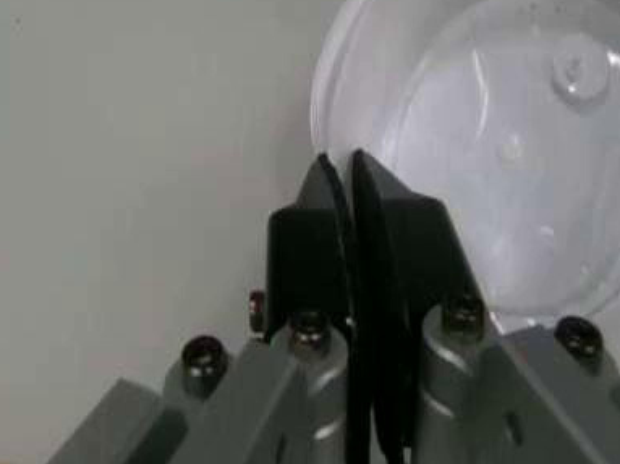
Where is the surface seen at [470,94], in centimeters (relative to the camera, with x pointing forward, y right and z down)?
(16.3, 5.0, -3.2)

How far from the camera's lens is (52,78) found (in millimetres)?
155

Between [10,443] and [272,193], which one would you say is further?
[272,193]

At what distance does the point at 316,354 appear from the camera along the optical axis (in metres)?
0.089

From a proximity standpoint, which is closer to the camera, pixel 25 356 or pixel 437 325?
pixel 437 325

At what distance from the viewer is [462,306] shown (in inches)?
3.60

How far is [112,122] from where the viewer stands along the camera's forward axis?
0.486ft

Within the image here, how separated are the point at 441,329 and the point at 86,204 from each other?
93 millimetres

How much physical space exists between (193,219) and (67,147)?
0.135 ft

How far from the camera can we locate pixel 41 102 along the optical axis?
150 millimetres

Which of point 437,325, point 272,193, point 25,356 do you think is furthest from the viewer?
point 272,193

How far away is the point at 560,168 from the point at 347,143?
0.062m

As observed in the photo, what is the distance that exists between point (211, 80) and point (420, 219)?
8.1cm

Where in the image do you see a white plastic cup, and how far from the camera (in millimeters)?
[554,102], 158 millimeters

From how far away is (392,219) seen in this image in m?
0.110

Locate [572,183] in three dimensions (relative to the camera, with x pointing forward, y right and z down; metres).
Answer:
(0.150, 0.074, -0.010)

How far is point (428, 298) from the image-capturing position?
9.5cm

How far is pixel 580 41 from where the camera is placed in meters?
0.158
